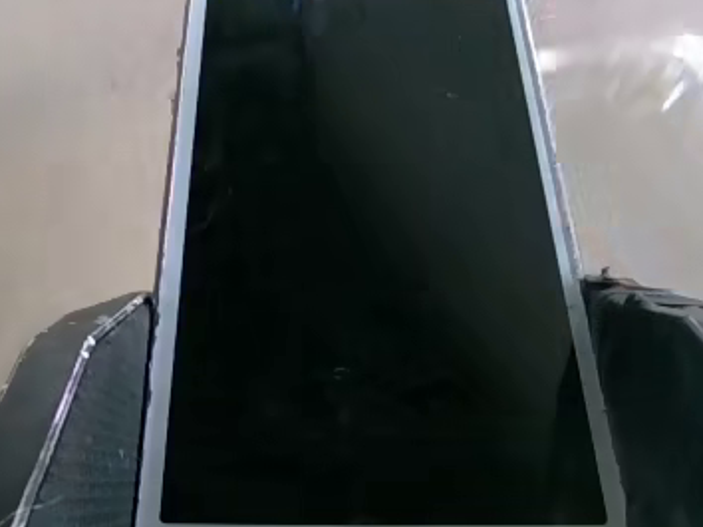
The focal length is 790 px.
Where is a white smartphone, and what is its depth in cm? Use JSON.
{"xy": [384, 502], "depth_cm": 8.8}
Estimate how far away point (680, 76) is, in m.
0.193
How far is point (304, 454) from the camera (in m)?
0.090
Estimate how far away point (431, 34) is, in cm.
12.5
